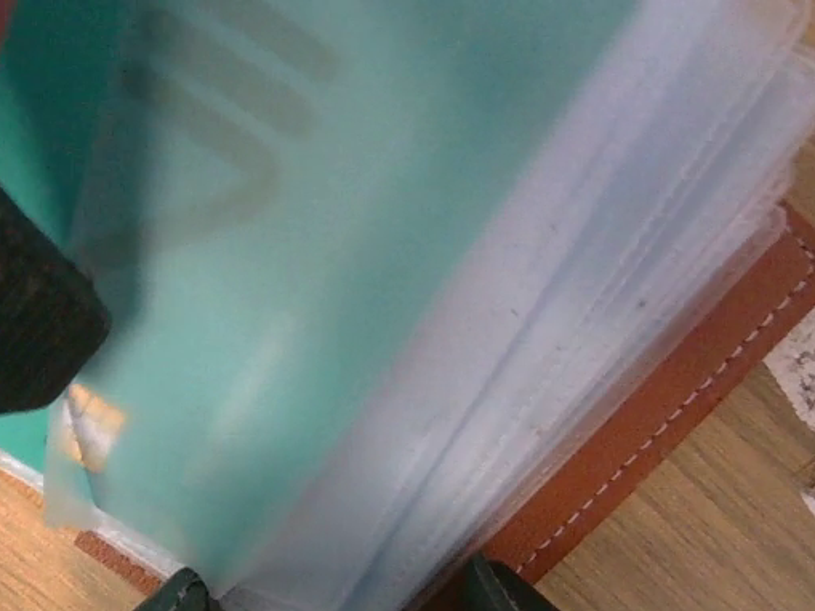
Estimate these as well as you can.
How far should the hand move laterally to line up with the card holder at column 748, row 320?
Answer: right: 5.8 cm
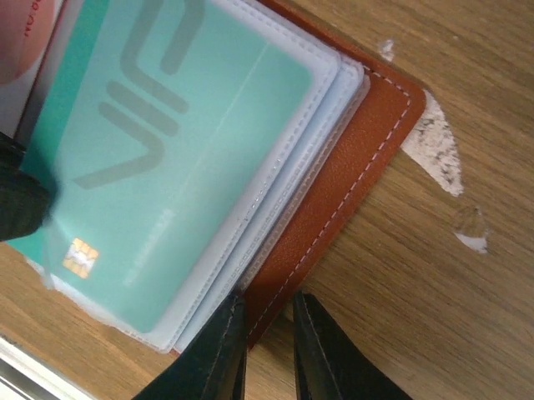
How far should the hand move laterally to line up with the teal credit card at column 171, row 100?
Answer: left: 2.4 cm
